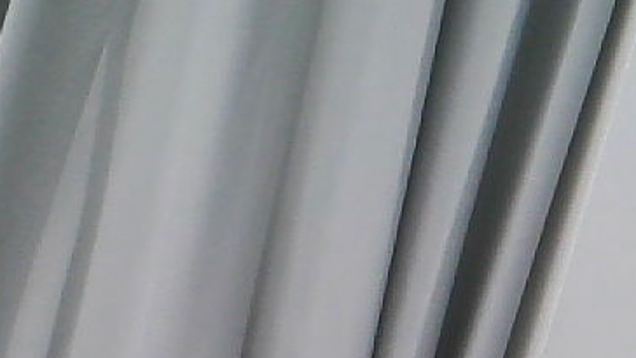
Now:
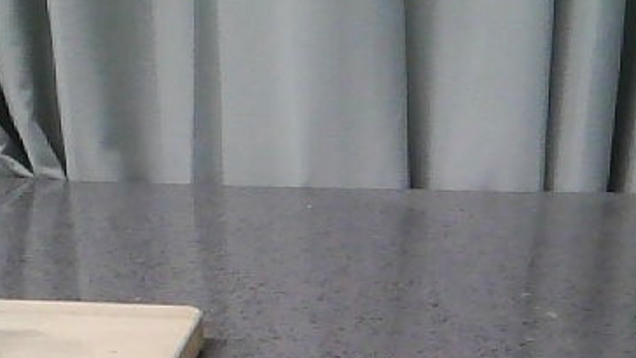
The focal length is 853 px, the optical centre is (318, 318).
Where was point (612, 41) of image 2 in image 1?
out of view
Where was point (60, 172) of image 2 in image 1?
out of view
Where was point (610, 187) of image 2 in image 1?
out of view
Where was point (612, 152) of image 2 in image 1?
out of view
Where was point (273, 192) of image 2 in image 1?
out of view
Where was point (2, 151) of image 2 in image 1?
out of view
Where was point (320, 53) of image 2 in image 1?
out of view
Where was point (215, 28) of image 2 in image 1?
out of view
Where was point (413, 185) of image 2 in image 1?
out of view
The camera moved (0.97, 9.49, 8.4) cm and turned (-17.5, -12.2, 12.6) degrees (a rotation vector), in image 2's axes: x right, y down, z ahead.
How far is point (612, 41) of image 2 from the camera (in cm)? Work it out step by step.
Match in image 1: out of view, so can't triangulate
Estimated depth ≈ 65.0 cm
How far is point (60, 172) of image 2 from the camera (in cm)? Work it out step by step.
Match in image 1: out of view, so can't triangulate
Estimated depth ≈ 72.6 cm
